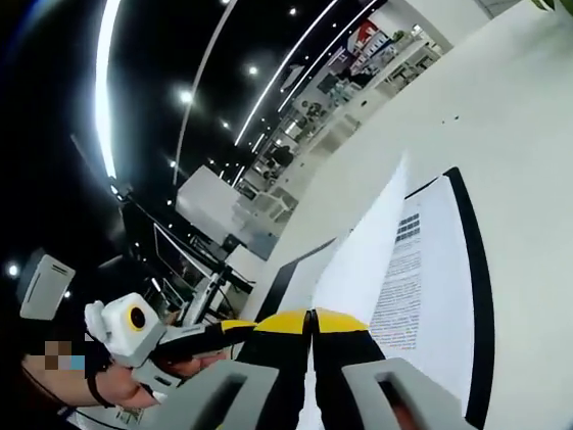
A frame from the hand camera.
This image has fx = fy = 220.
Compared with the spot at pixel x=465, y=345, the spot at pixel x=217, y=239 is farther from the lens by 4582 mm.
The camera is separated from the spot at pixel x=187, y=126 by 3486 mm.
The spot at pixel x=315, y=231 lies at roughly 530 mm from the camera.
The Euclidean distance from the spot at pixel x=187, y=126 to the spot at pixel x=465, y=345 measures 4303 mm.
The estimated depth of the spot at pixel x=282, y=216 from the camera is 3517 mm.
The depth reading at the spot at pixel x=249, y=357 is 62 mm.
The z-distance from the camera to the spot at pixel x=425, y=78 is 529 mm.
